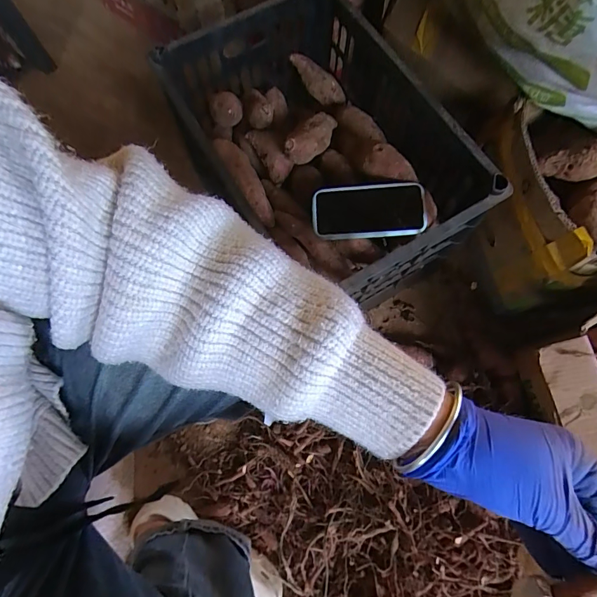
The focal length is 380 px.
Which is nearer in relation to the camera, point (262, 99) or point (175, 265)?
point (175, 265)

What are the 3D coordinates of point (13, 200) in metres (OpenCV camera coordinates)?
(-0.133, -0.046, 0.179)

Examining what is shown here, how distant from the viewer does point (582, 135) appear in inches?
26.35

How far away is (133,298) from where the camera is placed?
21.3 cm

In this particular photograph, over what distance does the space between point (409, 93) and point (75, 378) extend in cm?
60.8

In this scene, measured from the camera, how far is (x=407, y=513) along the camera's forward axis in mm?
598

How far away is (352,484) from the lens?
0.630 metres

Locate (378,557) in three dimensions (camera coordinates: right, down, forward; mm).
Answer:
(124, 400, 593)

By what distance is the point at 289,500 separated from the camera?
632mm

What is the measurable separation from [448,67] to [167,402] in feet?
2.297

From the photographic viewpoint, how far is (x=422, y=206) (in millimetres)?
591

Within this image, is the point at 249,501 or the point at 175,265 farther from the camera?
the point at 249,501

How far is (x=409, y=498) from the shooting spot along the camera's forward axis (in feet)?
2.067

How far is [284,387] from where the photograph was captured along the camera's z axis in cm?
22.5

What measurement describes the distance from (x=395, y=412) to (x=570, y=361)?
462 mm

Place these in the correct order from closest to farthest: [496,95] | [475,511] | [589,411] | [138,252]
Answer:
[138,252]
[589,411]
[475,511]
[496,95]

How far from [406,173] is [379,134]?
116 millimetres

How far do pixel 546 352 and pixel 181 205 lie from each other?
54.5cm

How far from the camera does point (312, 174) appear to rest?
64.7 centimetres

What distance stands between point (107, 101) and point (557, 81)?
1.009 m

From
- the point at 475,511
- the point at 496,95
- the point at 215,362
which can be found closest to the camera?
the point at 215,362

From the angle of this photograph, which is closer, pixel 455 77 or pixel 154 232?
pixel 154 232

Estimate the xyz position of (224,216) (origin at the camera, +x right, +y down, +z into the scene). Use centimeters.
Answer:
(-4.9, -5.4, 25.6)
